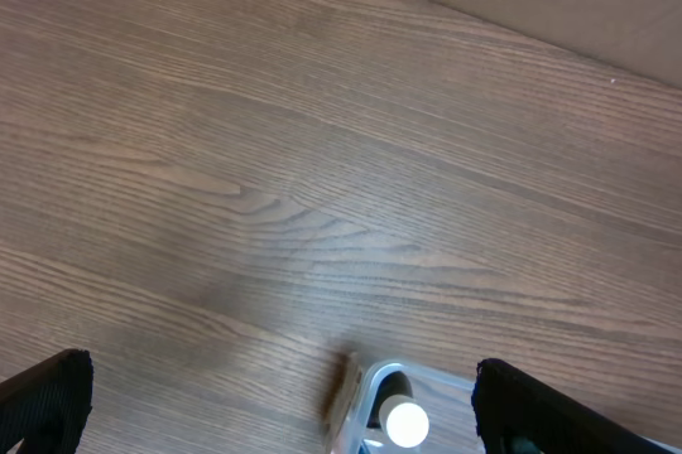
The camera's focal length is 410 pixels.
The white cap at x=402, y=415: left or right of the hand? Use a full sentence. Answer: Compared with the jaws, the white cap at x=402, y=415 is off to the right.
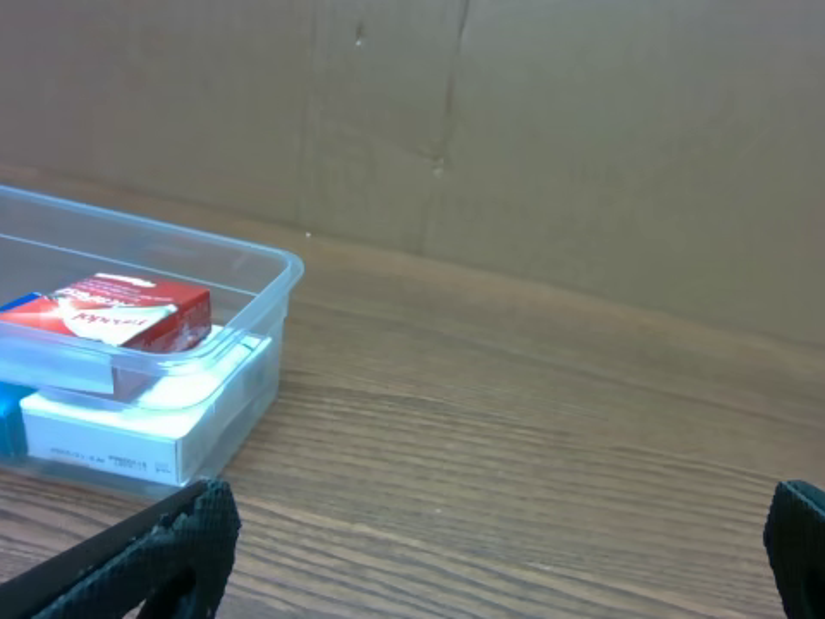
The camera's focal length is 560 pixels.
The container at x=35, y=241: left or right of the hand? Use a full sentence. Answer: Compared with the jaws, the container at x=35, y=241 is off to the left.
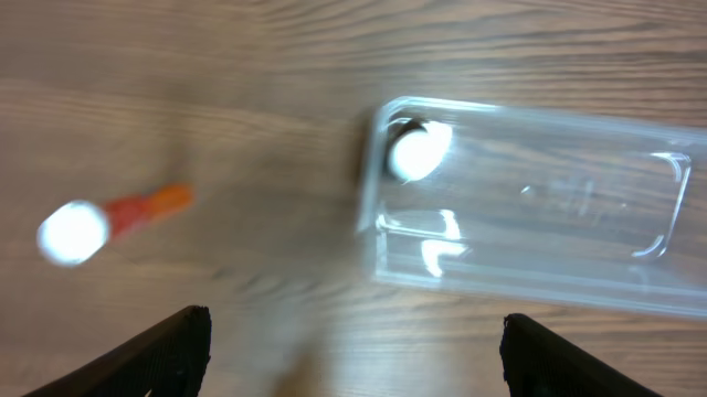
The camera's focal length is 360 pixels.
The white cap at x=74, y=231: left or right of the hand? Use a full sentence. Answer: Compared with the jaws, the white cap at x=74, y=231 is off to the left.
